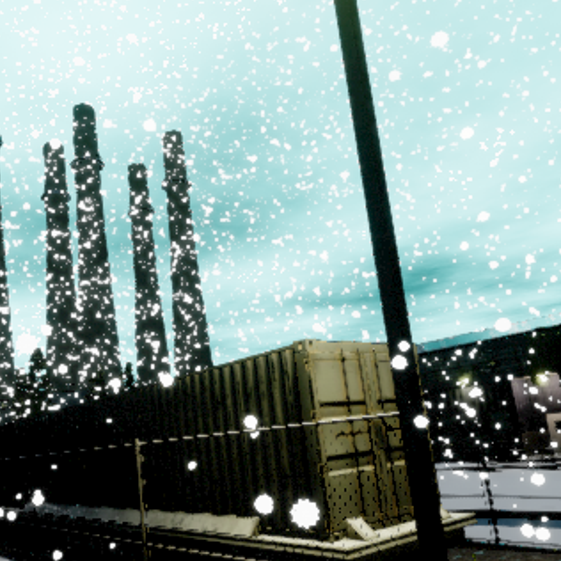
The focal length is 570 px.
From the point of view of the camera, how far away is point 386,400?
8.71 m

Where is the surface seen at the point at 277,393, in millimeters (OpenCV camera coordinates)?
(-87, 1682, 8129)

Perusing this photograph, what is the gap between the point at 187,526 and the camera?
9033 mm

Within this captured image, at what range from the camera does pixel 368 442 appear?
8158 millimetres

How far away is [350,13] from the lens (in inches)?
270

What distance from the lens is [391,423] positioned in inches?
340

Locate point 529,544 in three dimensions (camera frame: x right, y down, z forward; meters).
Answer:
(5.75, 6.32, 13.75)

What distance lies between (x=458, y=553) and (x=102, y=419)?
833 centimetres

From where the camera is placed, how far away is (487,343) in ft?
131

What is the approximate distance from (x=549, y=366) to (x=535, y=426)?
15.8ft

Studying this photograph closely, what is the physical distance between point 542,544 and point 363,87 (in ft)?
36.7

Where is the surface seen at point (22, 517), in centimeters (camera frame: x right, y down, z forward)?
(-753, 695, 1494)

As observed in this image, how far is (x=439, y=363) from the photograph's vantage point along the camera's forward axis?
4231 cm

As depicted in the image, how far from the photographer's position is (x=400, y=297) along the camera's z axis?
19.7ft

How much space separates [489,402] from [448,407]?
2.92 meters

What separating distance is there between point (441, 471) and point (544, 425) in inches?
295

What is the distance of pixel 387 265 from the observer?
6061mm
